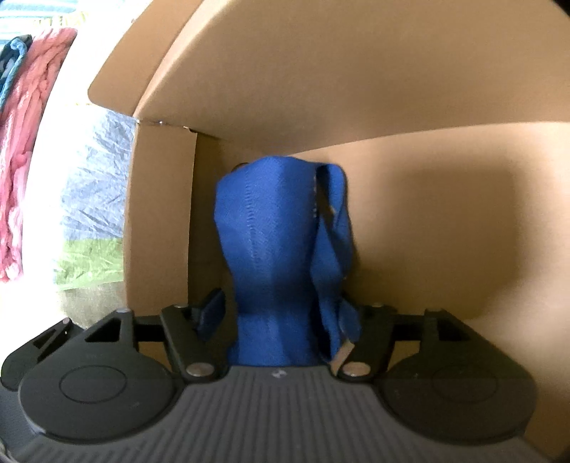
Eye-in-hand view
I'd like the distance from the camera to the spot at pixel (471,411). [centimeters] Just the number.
3.4
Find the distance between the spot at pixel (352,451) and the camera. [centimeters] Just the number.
3.2
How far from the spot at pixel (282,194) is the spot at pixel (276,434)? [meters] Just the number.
0.092
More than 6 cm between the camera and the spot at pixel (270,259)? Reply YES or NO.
YES
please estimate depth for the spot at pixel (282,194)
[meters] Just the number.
0.114
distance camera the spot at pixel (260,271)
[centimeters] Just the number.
11.9
